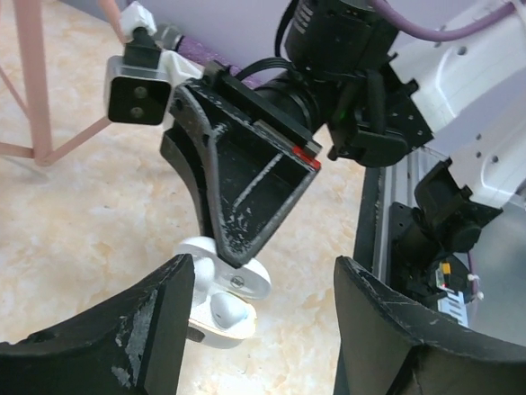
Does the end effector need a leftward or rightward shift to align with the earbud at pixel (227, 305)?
Left

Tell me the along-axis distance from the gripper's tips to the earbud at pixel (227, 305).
0.6 centimetres

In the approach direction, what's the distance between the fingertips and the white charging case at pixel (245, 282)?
1.9 centimetres

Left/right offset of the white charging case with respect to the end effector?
Left 0.8 centimetres

